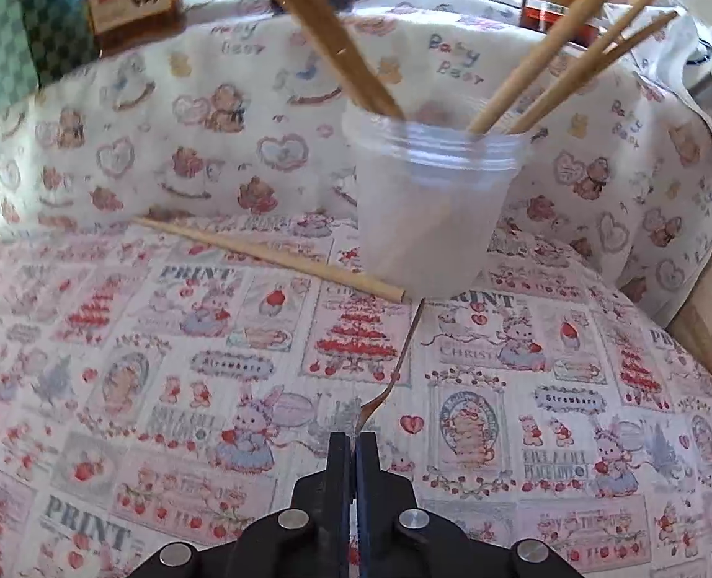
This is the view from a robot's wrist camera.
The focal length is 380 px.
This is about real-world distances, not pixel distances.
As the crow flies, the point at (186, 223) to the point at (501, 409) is 0.257 m.
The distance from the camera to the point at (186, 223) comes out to 0.278 m.
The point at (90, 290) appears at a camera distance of 0.224 m.
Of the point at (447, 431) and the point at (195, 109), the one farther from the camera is the point at (195, 109).
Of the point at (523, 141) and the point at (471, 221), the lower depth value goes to the point at (523, 141).
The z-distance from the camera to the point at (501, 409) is 0.165 m.
